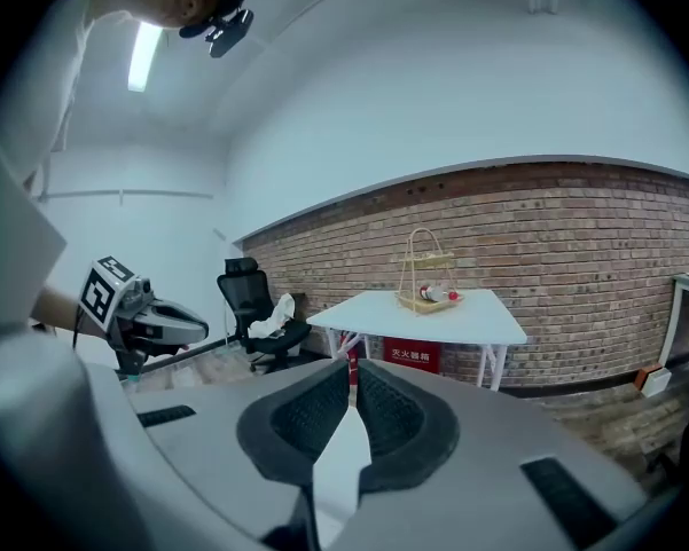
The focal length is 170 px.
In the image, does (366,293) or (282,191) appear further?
(282,191)

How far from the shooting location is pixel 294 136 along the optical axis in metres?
1.304

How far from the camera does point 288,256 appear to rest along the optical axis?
5.710ft

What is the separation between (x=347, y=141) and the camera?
102.4cm

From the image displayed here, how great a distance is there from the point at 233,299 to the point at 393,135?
5.664 feet

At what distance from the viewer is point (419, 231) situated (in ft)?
3.272

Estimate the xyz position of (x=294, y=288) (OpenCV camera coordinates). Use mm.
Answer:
(-517, 129, 1746)

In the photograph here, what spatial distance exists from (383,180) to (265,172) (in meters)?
1.350

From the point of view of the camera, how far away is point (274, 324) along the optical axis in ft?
5.043

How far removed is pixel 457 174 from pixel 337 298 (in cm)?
121.5

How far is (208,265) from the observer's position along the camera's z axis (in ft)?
6.664

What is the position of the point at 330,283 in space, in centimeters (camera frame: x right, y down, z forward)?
(-11.6, 6.7, 145.4)

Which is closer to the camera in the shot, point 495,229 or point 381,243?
point 495,229

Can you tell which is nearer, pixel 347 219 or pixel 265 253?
pixel 347 219

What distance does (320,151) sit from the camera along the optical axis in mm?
1162

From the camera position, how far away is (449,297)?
1.911ft

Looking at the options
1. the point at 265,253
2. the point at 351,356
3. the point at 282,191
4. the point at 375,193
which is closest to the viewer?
the point at 375,193

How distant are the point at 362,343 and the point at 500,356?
99.3cm

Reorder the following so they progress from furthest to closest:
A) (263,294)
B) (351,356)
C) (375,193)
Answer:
(263,294) > (351,356) > (375,193)

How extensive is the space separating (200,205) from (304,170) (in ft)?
6.085

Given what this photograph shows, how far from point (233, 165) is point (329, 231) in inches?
81.43

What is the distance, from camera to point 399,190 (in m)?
1.024

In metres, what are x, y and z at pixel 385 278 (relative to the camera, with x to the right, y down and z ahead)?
(0.281, 0.023, 1.164)
